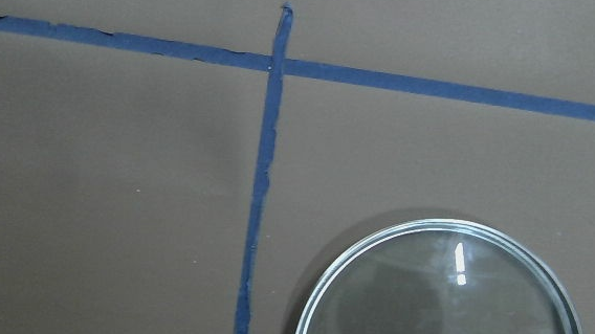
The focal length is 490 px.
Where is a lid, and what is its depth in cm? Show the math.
Position in the image: (436, 320)
Edges: (300, 319), (576, 319)
Size in the image = 576 - 300 = 276 px
Actual size ≈ 16.8 cm
Depth = focal length * actual size / size in the image = 490 * 16.8 / 276 = 29.8 cm
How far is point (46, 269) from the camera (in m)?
0.282
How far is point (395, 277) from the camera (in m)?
0.292
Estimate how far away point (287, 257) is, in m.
0.289
